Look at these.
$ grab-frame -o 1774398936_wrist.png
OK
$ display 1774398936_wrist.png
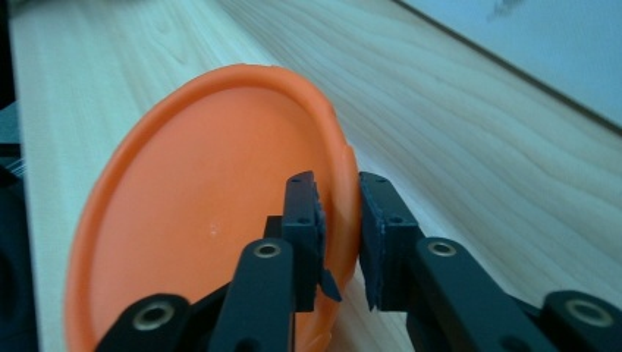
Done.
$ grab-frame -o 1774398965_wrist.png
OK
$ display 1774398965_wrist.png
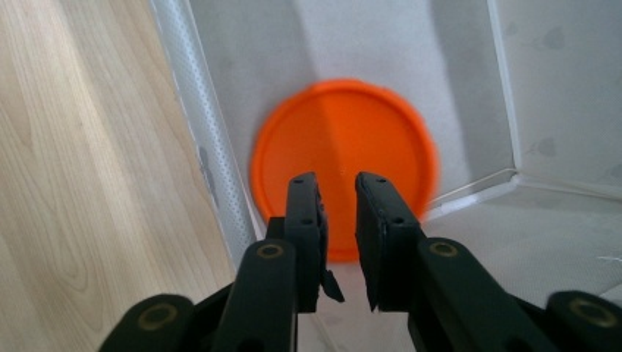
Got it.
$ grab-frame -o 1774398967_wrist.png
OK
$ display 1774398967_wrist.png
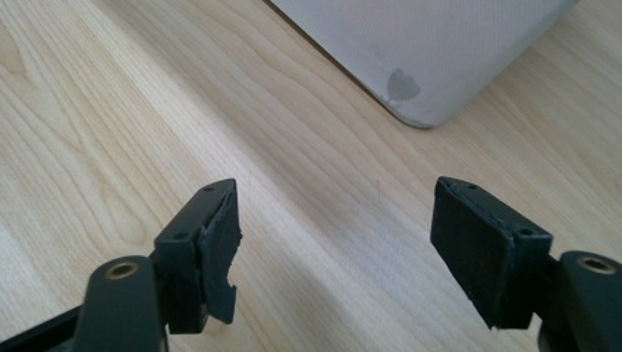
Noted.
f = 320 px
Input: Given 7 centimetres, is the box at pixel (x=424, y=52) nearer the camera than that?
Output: no
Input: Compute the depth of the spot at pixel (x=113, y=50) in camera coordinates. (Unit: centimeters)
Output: 17.1 centimetres
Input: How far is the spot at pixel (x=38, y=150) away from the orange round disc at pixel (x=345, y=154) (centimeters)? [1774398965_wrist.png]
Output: 23.9 centimetres
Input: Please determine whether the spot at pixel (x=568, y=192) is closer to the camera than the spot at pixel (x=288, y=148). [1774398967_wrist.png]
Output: no
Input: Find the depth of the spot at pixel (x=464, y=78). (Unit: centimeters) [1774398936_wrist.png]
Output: 16.6 centimetres
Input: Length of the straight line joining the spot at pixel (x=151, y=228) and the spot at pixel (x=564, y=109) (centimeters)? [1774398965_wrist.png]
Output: 35.8 centimetres
